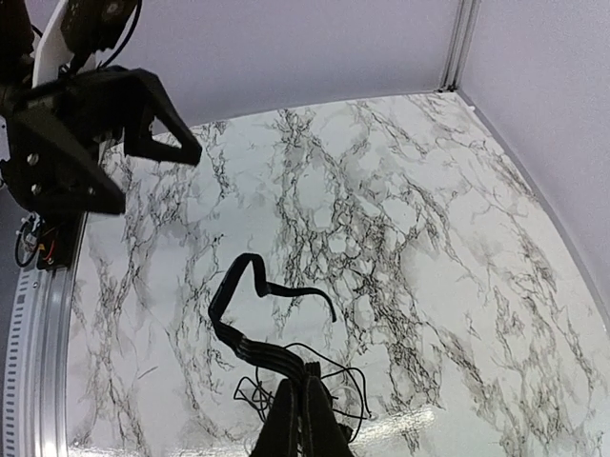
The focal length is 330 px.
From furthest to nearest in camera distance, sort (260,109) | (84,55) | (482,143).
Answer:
(260,109)
(482,143)
(84,55)

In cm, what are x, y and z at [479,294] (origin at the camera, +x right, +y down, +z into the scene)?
(21.9, 8.3, 34.8)

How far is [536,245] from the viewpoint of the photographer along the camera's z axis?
0.379 meters

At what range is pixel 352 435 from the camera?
0.274 meters

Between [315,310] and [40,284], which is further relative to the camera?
[40,284]

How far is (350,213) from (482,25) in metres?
0.464

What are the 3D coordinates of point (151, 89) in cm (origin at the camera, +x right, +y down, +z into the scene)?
(-10.3, -9.7, 20.3)

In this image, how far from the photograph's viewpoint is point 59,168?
149 mm

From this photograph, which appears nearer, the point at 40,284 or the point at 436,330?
the point at 436,330

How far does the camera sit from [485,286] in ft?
1.159

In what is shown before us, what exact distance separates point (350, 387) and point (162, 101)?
1.005 ft

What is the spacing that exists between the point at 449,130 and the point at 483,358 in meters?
0.381

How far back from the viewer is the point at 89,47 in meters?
0.150

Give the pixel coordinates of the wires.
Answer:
(257, 395)

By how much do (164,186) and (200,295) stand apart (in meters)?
0.199

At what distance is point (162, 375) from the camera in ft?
1.031

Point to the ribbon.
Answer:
[229,286]

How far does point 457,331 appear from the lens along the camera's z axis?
325 mm

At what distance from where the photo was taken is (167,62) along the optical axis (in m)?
0.499
